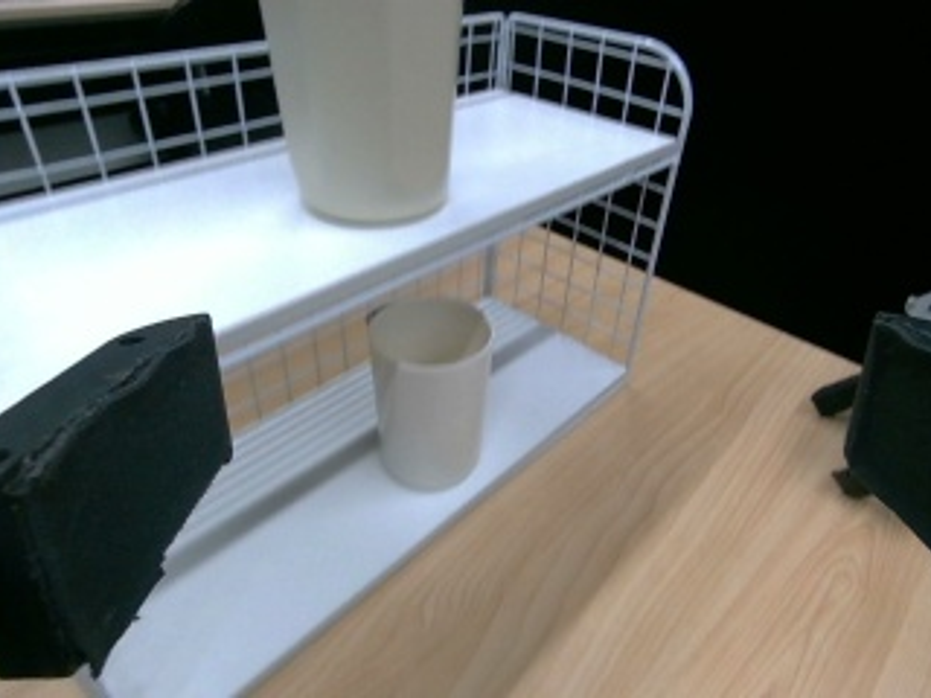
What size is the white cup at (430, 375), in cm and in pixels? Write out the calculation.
Physical size: about 11.5 cm
Edges: (430, 301), (430, 490)
Apparent size = 490 - 301 = 189 px
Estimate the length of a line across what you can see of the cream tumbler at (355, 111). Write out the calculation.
Physical size: about 7.3 cm
Edges: (280, 111), (452, 111)
Apparent size = 452 - 280 = 172 px
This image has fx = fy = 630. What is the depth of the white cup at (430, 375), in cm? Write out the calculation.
Depth = focal length * physical size / apparent size = 630 * 11.5 / 189 = 38.3 cm
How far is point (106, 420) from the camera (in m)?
0.066
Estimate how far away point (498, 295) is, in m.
0.623
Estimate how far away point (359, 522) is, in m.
0.371
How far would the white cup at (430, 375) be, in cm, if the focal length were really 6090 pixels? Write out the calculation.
Depth = focal length * physical size / apparent size = 6090 * 11.5 / 189 = 370.6 cm
